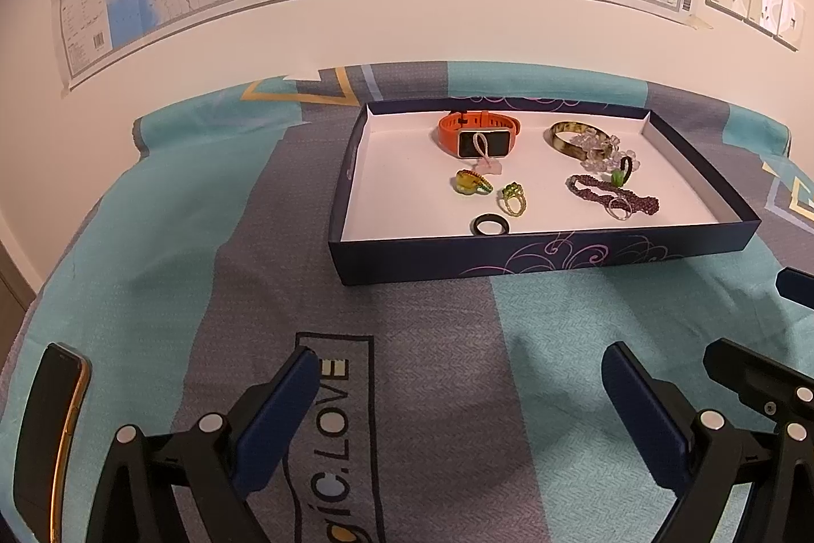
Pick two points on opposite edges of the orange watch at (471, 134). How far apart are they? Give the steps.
Actual span ≈ 6.4 cm
Edges: (438, 135), (518, 133)
Span in the image = √((518 − 438)² + (135 − 133)²) = 80 px
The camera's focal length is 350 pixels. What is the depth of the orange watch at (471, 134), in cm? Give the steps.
Distance = focal length × actual span ÷ span in the image = 350 × 6.4 ÷ 80 = 28.0 cm
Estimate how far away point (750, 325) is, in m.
0.17
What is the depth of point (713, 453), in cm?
4.8
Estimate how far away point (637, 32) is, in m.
0.33
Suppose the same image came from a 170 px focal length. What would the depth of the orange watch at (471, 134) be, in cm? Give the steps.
Distance = focal length × actual span ÷ span in the image = 170 × 6.4 ÷ 80 = 13.6 cm
